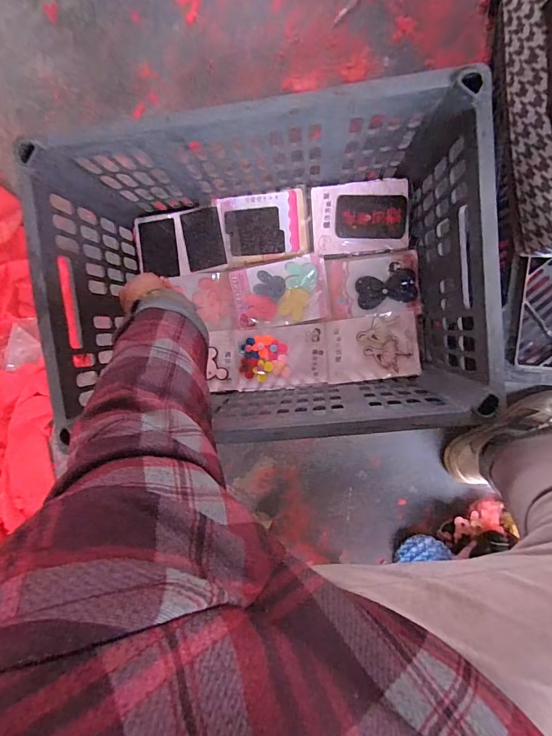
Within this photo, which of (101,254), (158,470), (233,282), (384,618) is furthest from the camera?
(233,282)

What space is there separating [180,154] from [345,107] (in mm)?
190

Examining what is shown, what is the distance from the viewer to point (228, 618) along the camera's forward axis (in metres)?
0.151

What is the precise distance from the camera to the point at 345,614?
20.8 cm

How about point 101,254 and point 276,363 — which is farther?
point 276,363

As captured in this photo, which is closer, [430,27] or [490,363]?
[490,363]

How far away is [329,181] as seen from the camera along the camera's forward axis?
1.938 feet

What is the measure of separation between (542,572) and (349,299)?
0.426m

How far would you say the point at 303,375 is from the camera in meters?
0.630

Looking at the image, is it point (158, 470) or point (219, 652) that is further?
point (158, 470)

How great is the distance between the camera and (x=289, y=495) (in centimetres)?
71.8

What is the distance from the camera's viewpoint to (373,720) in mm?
155

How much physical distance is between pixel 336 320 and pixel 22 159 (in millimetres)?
427

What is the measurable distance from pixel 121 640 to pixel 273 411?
0.371 m

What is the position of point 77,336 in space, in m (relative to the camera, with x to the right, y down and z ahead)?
(-0.236, -0.037, 0.487)

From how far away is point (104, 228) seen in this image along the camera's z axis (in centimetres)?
57.2

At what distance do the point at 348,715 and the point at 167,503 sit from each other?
0.399 feet

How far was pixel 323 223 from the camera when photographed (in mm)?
604

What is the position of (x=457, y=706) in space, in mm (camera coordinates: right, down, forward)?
(85, 159, 191)

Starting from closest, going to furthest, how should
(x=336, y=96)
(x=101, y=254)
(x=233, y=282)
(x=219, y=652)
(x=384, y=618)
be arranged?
1. (x=219, y=652)
2. (x=384, y=618)
3. (x=336, y=96)
4. (x=101, y=254)
5. (x=233, y=282)

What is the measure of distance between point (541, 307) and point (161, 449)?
46.2 cm

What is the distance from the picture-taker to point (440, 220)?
0.498 meters

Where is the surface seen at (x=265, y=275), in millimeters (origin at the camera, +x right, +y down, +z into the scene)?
(-16, -141, 621)
